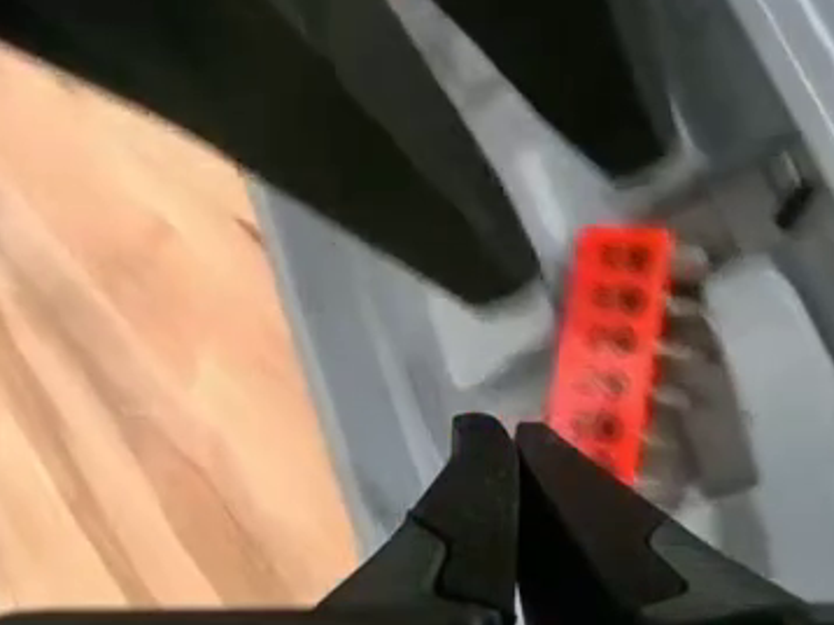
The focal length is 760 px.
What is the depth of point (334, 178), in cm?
8.6
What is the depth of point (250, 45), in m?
0.08
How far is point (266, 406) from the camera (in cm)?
22.6
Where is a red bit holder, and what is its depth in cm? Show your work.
Pixel: (620, 264)
Opposite edges: (561, 341), (655, 357)
Size in pixels = sqrt((655 - 561)**2 + (357 - 341)**2) = 95 px
Actual size ~ 1.7 cm
Distance = focal length * actual size / size in pixels = 760 * 1.7 / 95 = 13.6 cm
